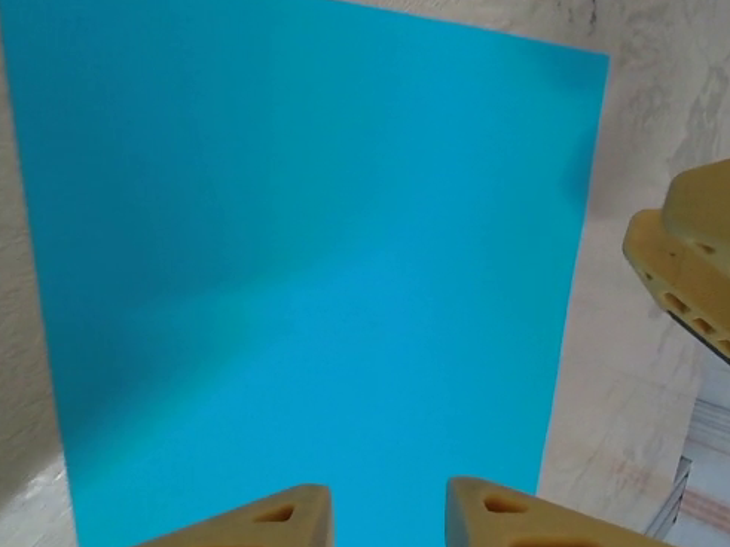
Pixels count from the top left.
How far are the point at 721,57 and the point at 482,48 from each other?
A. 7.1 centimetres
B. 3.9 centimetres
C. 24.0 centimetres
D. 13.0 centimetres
C.

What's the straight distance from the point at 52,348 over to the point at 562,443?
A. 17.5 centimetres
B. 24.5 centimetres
B.

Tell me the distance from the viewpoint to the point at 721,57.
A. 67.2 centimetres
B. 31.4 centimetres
B.

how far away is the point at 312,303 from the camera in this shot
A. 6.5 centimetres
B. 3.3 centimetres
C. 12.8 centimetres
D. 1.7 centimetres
C.

